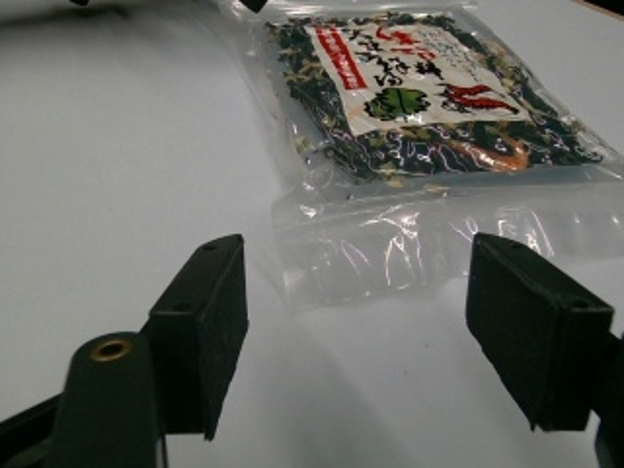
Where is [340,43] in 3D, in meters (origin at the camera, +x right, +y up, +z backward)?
(0.017, 0.116, -0.256)

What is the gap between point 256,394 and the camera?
0.135 meters

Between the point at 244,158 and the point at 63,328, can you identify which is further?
the point at 244,158

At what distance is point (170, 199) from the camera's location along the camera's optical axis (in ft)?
0.628

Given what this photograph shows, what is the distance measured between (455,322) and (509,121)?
11.9 centimetres

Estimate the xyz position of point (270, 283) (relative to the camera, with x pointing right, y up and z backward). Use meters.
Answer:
(-0.016, -0.019, -0.164)

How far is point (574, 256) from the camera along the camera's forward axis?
17.7 centimetres

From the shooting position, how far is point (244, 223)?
0.184m

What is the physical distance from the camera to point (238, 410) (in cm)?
13.2

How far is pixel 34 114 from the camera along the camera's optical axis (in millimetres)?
231

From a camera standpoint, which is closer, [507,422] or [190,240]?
[507,422]

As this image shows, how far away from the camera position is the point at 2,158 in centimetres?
20.6

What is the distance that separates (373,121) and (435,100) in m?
0.040

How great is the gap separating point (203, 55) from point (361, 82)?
0.118 m

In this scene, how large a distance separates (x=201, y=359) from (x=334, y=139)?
0.486 ft

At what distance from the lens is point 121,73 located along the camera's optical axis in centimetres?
26.2

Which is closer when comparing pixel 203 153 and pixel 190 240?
pixel 190 240

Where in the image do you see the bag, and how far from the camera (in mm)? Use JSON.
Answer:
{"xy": [416, 96], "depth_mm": 220}
